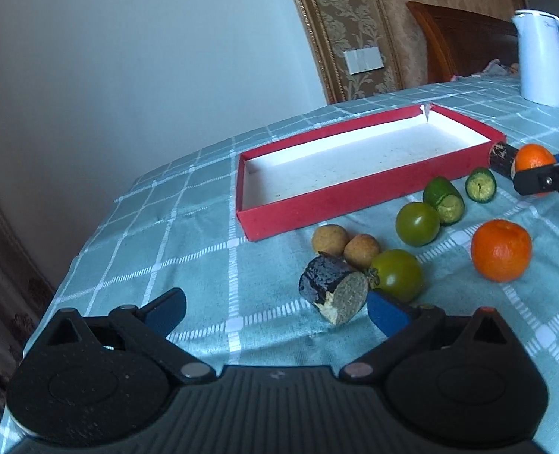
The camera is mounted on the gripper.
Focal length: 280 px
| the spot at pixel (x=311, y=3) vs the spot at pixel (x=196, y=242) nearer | The spot at pixel (x=196, y=242). |
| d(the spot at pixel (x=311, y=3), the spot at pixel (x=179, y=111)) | 57.7 cm. |
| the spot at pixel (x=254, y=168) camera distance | 40.6 cm. |
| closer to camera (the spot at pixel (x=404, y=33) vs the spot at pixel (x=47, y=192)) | The spot at pixel (x=47, y=192). |
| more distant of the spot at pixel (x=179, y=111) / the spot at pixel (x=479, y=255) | The spot at pixel (x=179, y=111). |
